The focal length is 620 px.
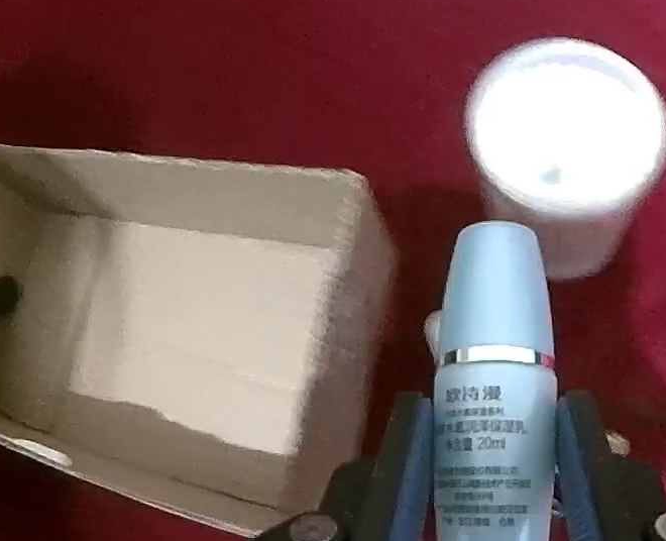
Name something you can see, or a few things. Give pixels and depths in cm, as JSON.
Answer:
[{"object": "pale blue bottle", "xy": [495, 408], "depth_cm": 11.1}, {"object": "white tub", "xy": [568, 146], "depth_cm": 17.5}, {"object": "cardboard box", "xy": [152, 317], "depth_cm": 27.8}]

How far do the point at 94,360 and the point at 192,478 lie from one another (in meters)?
0.08

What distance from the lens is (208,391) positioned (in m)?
0.26

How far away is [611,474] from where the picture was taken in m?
0.08

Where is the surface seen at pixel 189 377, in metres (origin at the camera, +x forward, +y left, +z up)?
(0.263, 0.064, -0.046)

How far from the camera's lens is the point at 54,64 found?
0.37 m

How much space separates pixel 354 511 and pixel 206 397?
18.3cm

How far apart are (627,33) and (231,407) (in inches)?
10.03

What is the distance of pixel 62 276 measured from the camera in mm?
301

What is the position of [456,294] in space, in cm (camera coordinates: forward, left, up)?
(12.4, -2.5, -0.5)

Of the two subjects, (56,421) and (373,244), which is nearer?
(373,244)

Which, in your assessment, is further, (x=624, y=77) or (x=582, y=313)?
(x=582, y=313)

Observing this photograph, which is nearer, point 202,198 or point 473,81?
point 202,198

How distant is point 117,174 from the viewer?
0.794 ft

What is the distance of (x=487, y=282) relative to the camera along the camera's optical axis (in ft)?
0.39

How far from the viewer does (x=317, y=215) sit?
0.23 meters

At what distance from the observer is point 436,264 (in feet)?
0.83

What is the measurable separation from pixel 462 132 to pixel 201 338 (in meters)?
0.15
